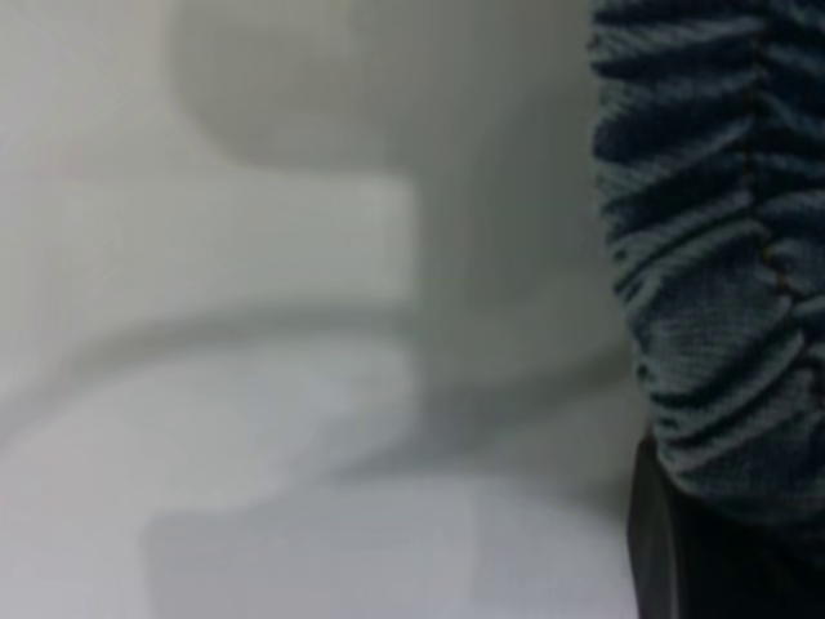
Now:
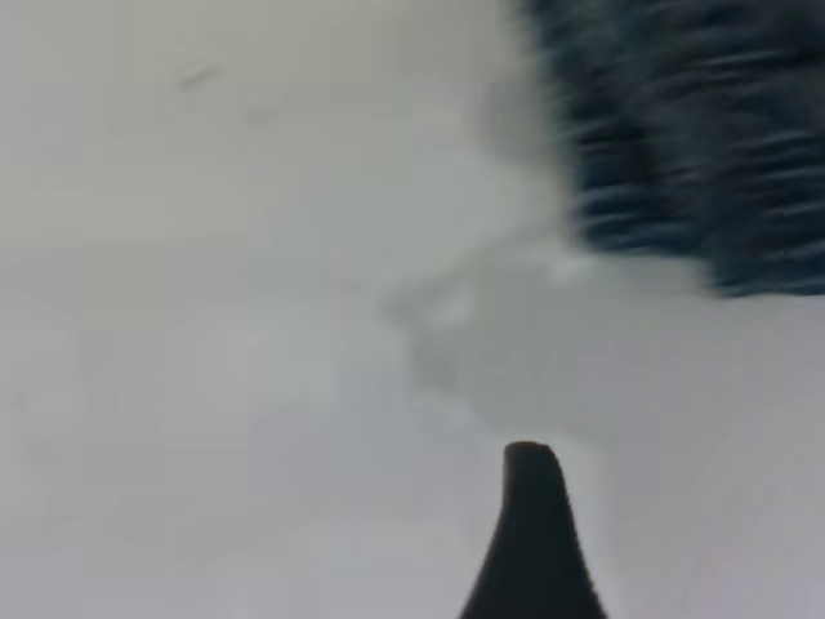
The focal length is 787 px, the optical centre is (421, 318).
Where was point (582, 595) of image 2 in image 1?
on the gripper
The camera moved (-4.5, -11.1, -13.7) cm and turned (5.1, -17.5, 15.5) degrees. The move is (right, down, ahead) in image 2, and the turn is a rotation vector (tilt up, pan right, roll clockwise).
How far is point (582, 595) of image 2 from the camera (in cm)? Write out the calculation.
Same point in image 1: it moves with the camera, so can't triangulate
Estimated depth ≈ 8.6 cm
